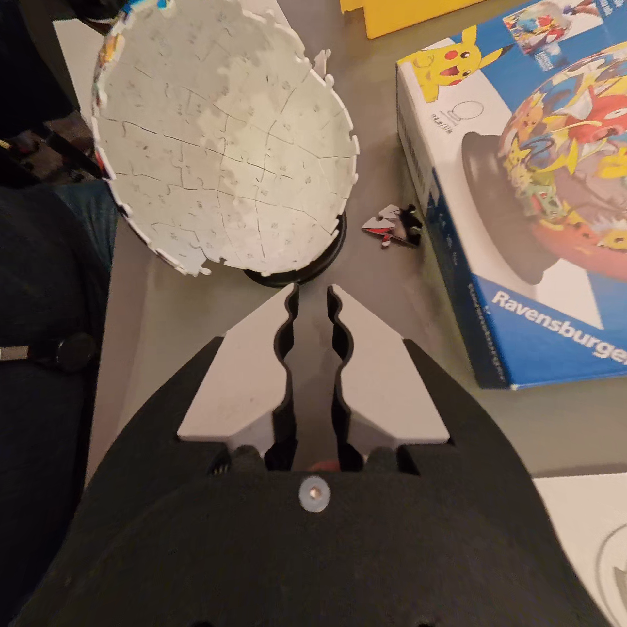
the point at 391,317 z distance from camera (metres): 0.166
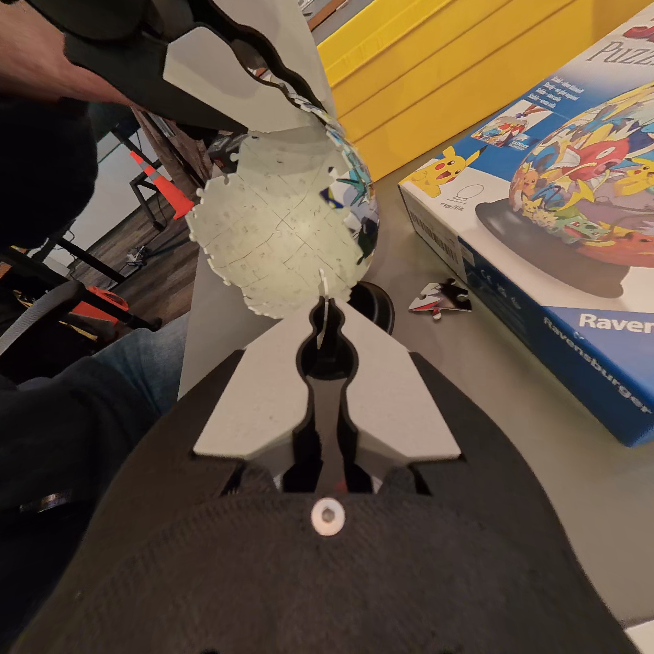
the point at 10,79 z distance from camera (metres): 0.148
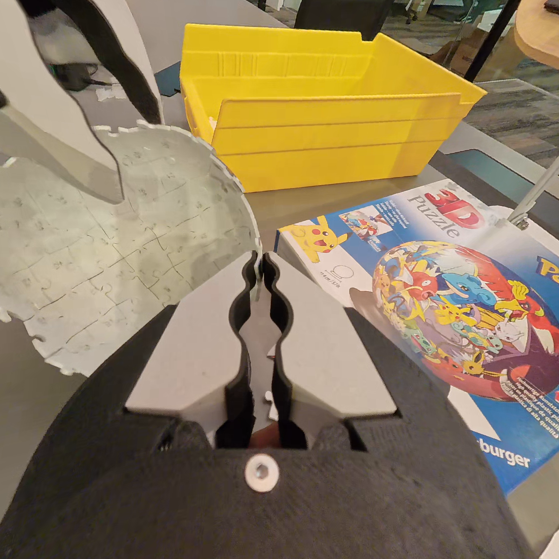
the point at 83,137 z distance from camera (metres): 0.108
